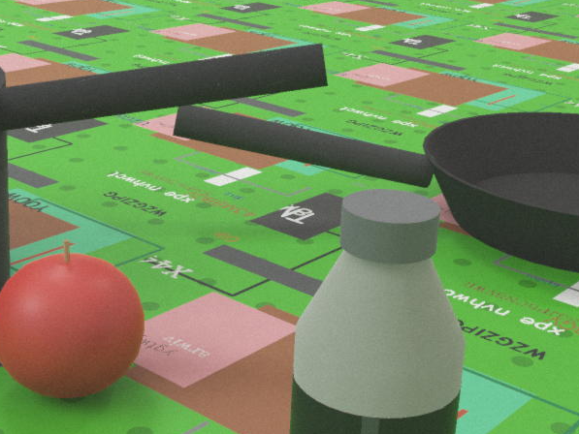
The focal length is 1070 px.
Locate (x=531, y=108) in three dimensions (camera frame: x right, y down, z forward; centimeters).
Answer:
(23.1, -10.3, 101.5)

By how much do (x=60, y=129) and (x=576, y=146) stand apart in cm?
41.5

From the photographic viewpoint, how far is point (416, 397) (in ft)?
1.050

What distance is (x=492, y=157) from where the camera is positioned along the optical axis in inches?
31.72

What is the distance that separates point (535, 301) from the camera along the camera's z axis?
60.8 centimetres

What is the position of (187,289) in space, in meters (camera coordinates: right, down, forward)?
(-0.057, 0.041, 0.602)

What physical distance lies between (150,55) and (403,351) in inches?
34.67

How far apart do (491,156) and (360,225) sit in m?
0.509

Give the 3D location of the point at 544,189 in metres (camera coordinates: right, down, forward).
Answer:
(0.187, -0.020, 0.782)

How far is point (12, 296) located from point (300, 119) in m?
0.510

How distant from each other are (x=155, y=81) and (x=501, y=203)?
0.752 ft

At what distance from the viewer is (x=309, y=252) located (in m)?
0.660

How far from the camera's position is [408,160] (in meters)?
0.701

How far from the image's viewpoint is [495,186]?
78.3cm

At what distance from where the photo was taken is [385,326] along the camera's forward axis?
31.7 centimetres

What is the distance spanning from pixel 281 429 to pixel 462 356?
159 millimetres

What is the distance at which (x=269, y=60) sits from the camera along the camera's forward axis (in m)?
0.534

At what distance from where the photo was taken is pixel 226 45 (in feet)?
4.004
